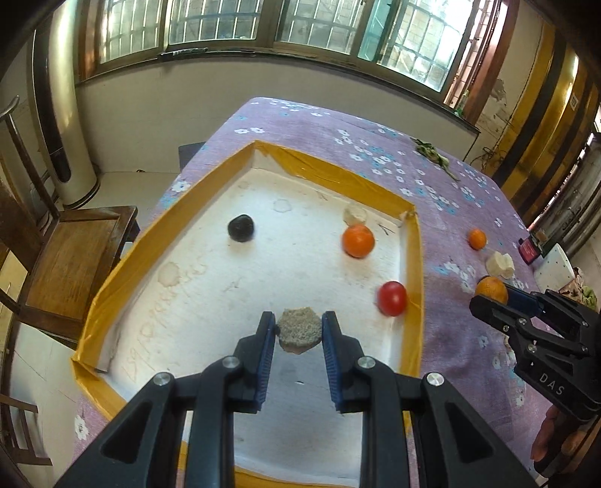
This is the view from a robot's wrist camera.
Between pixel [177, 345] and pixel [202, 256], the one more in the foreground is pixel [177, 345].
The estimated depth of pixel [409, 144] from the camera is 0.53m.
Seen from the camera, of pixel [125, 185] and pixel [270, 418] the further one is pixel [125, 185].
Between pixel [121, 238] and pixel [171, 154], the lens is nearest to pixel [121, 238].
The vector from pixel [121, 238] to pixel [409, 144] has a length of 0.84m.
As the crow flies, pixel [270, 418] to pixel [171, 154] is 1.63m.
